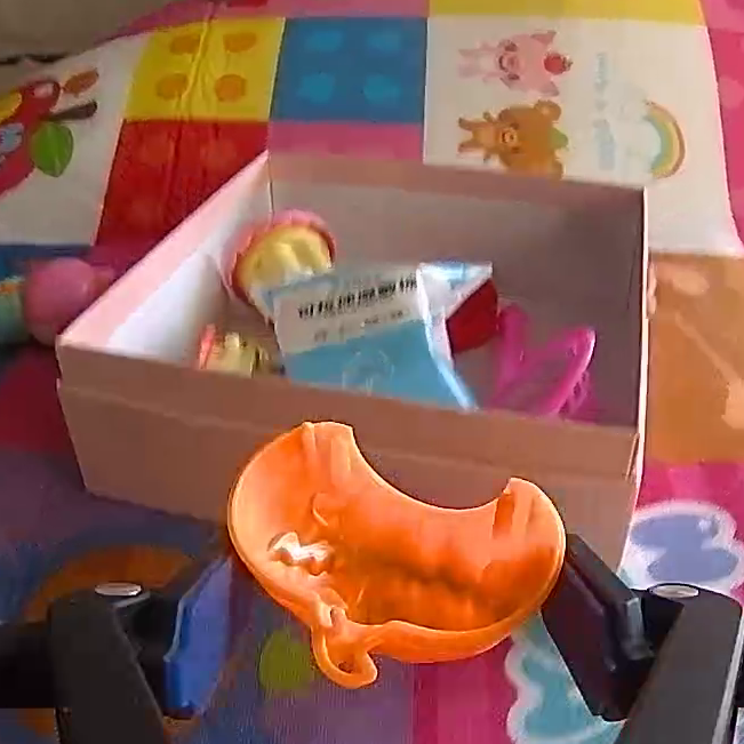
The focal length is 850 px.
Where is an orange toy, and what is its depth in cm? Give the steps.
Location: (398, 576)
Endpoints: (229, 520), (531, 613)
Apparent size = √((531 − 229)² + (613 − 520)²) = 316 px
Real size ≈ 4.7 cm
Depth = focal length × real size / apparent size = 850 × 4.7 / 316 = 12.6 cm
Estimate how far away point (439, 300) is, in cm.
32.1
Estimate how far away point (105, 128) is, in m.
0.53
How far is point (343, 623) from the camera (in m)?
0.12
